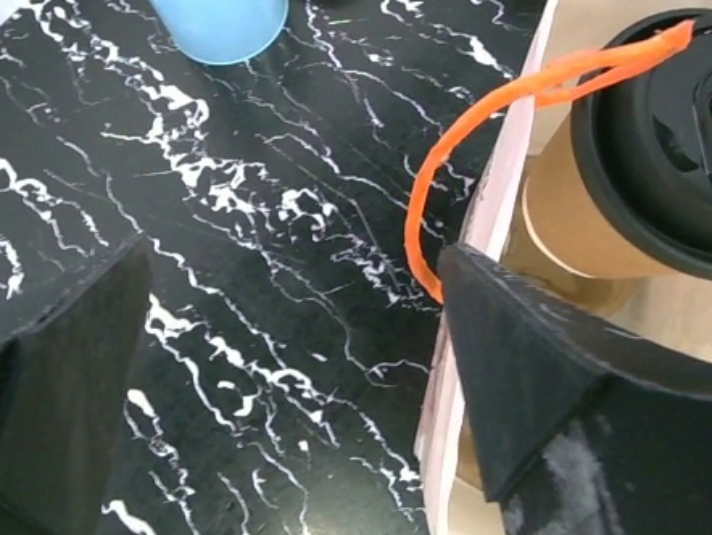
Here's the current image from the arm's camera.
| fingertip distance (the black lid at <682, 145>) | 0.122 metres |
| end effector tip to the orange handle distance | 0.115 metres |
